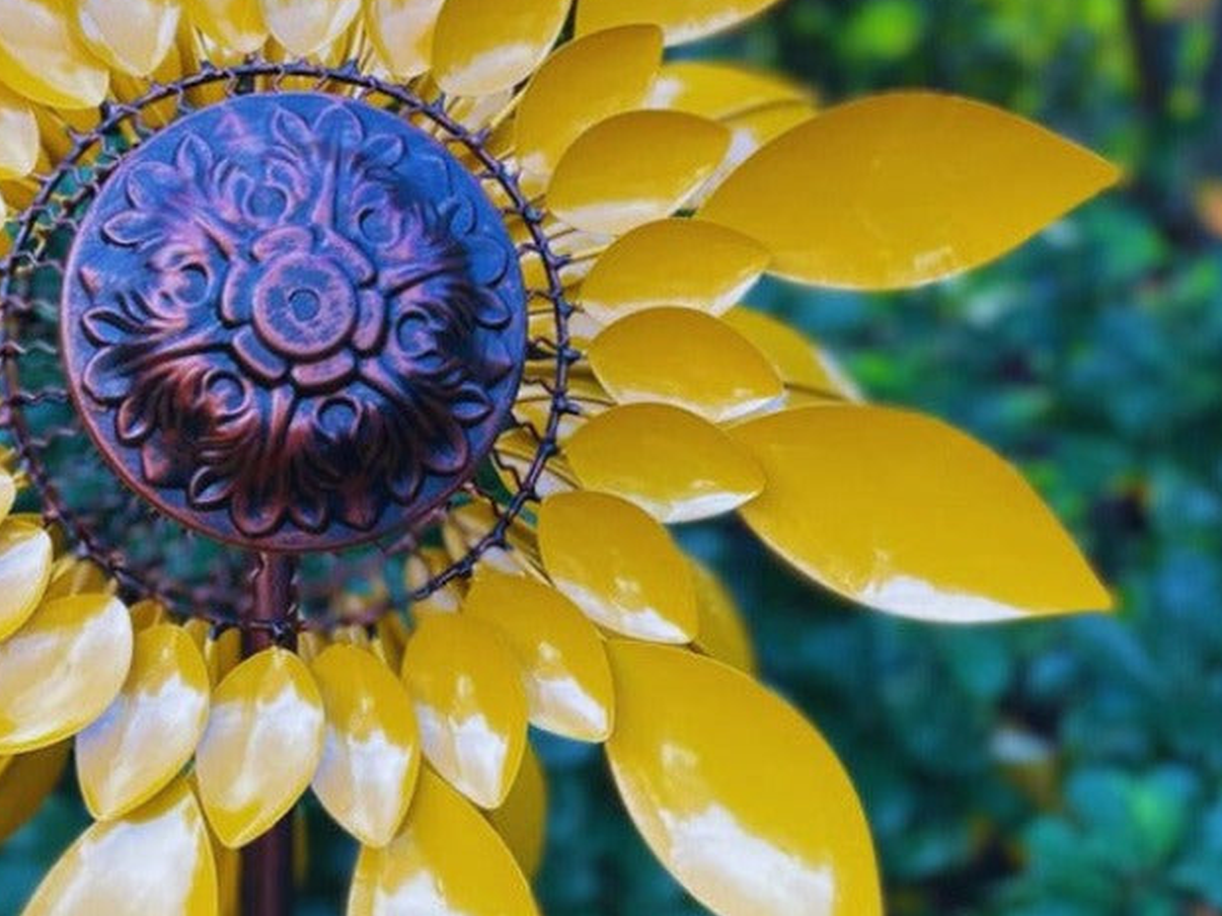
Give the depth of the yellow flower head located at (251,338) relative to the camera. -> around 79.2 cm
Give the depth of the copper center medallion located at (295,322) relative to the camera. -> around 79.3 cm
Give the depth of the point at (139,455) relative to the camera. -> around 80.2 cm
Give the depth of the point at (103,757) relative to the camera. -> around 81.2 cm
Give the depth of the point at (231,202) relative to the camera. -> around 80.5 cm
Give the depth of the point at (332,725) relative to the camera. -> around 82.5 cm
